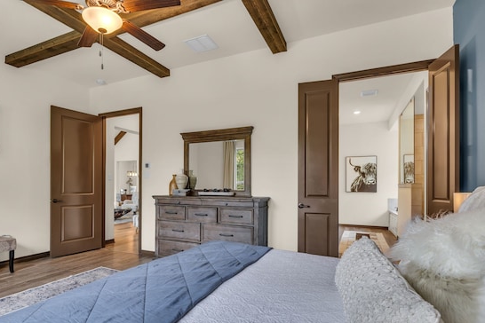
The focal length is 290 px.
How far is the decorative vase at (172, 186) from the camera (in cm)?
418.8
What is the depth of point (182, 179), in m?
4.090
